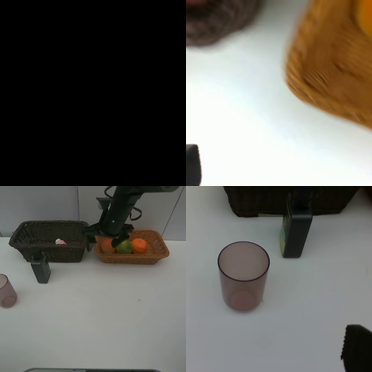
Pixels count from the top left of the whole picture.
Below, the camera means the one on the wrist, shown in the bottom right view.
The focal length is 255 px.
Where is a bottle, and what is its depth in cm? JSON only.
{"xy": [297, 229], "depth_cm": 40.6}
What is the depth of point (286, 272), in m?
0.458
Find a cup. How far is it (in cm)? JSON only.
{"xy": [243, 275], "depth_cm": 41.1}
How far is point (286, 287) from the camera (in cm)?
43.7
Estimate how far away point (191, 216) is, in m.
0.540
